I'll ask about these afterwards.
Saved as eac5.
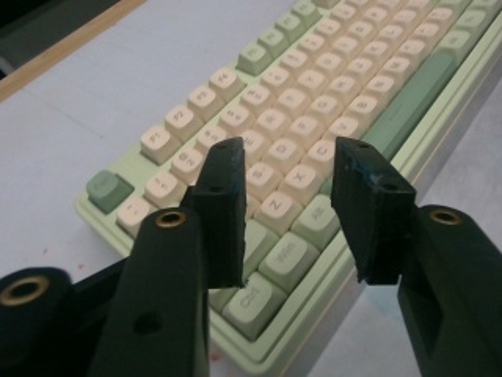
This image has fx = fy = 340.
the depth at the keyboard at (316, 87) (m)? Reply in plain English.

Maybe 0.197 m.

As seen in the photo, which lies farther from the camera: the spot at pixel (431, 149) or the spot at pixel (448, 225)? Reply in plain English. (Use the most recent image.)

Probably the spot at pixel (431, 149).

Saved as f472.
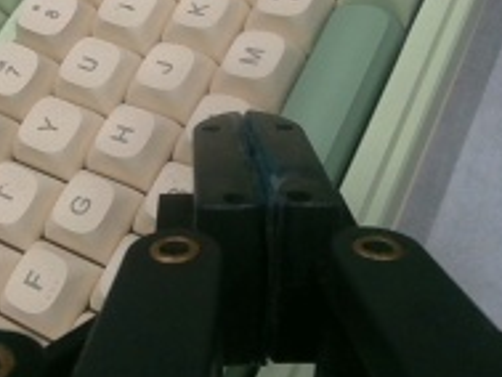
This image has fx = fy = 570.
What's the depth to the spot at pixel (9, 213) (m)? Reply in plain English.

Roughly 0.124 m.

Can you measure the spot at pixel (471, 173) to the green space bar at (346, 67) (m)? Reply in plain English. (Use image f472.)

Estimated: 0.041 m.

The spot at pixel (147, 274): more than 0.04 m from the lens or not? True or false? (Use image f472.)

True.

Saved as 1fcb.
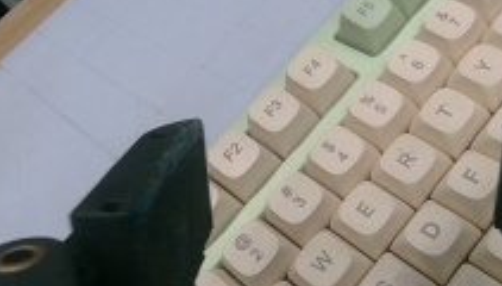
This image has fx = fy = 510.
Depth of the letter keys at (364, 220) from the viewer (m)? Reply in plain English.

Close to 0.137 m.

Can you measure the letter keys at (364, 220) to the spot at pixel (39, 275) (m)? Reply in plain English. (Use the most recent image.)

About 0.088 m, straight-line.

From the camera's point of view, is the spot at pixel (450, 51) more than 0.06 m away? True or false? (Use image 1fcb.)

True.

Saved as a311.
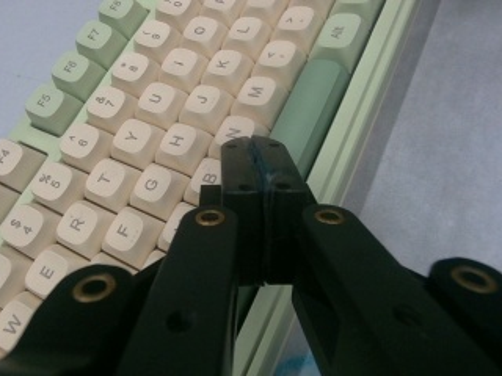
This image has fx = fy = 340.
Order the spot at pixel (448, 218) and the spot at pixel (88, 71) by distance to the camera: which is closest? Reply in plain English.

It's the spot at pixel (448, 218).

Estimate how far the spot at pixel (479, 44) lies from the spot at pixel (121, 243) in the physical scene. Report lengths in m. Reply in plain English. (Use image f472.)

About 0.108 m.

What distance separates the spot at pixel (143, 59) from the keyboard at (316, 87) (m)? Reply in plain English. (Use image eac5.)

Straight line: 0.203 m.

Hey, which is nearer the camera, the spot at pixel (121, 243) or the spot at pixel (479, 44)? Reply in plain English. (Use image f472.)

The spot at pixel (121, 243) is nearer the lens.

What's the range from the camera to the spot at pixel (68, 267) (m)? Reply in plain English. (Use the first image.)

Maybe 0.204 m.

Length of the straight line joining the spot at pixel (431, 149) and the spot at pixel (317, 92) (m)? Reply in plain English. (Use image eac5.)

It's about 0.072 m.

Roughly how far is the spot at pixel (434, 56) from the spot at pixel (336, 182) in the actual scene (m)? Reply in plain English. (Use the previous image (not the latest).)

Estimated: 0.050 m.

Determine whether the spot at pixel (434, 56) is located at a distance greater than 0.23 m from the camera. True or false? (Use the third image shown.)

False.

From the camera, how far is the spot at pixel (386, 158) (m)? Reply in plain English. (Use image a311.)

The depth is 0.136 m.

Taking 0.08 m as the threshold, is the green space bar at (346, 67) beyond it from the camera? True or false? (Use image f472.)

True.

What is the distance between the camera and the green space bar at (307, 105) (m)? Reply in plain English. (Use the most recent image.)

About 0.122 m from the camera.

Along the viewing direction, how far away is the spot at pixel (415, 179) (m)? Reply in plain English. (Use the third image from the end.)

Looks like 0.137 m.

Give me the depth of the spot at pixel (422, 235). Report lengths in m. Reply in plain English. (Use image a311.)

It's about 0.122 m away.

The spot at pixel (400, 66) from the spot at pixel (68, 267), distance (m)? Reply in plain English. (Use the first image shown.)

I'd say 0.226 m.

